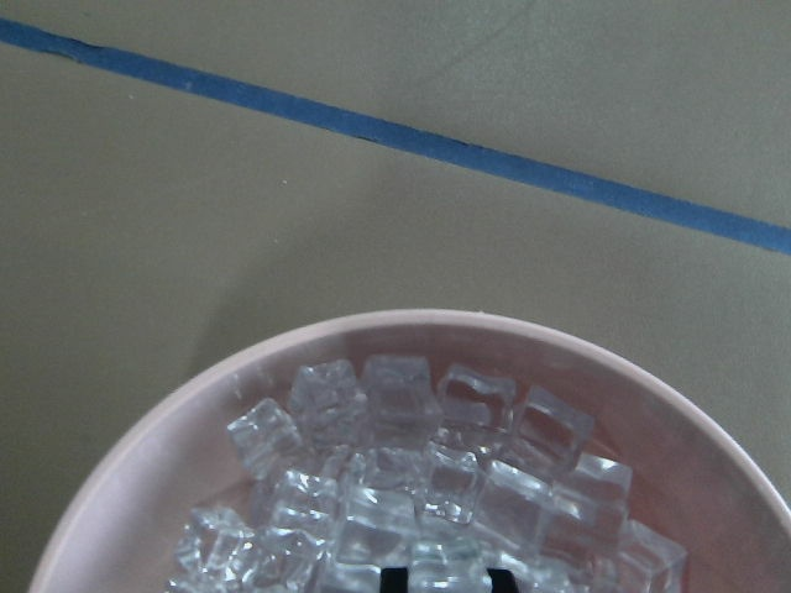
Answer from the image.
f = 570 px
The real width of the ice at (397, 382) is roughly 2.1 cm.
